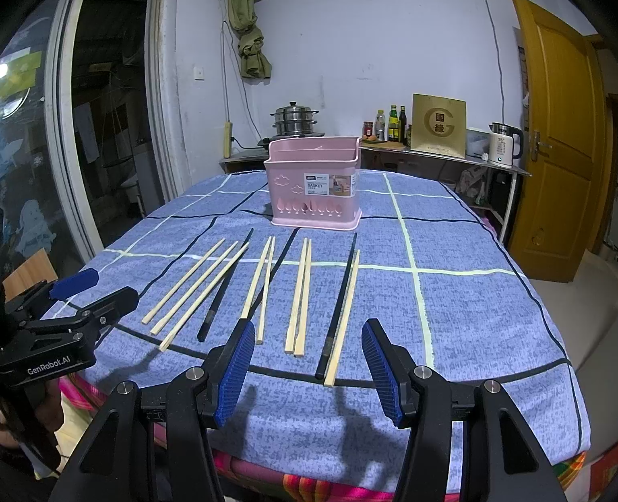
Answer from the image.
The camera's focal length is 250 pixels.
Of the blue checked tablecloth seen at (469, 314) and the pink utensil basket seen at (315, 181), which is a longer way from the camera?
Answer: pink utensil basket
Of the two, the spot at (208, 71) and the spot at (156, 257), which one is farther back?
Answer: spot at (208, 71)
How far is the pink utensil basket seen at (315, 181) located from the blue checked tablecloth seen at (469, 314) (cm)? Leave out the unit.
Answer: 27.7
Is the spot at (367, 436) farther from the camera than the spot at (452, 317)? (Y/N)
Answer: N.
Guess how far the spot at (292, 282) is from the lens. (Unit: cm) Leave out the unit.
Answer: 28.0
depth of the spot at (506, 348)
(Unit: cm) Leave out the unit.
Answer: 16.0
